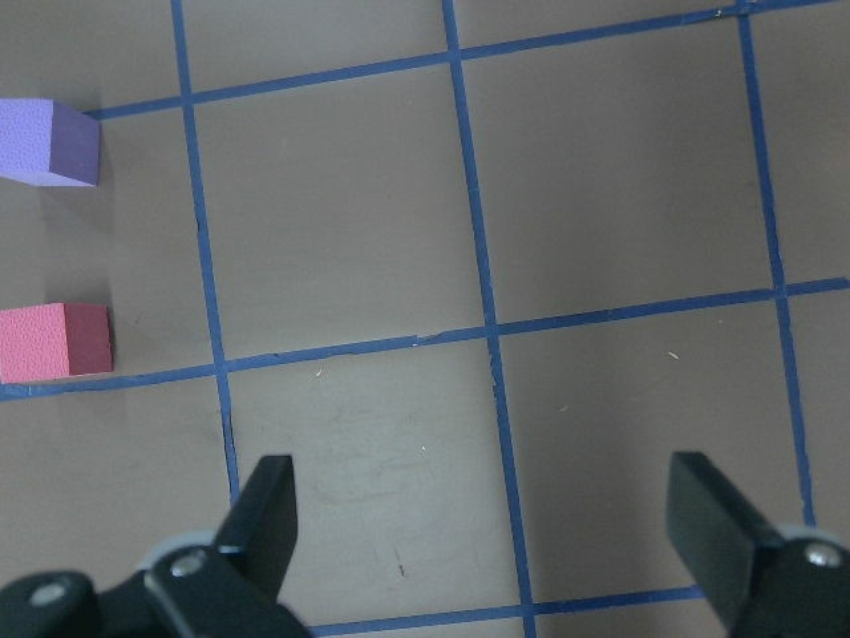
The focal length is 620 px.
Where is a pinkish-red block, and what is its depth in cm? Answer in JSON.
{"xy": [53, 342], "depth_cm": 49.6}
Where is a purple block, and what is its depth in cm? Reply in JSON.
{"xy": [48, 141], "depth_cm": 49.5}
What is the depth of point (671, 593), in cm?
51.5
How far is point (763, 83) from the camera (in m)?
0.514
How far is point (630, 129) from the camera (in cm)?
52.2
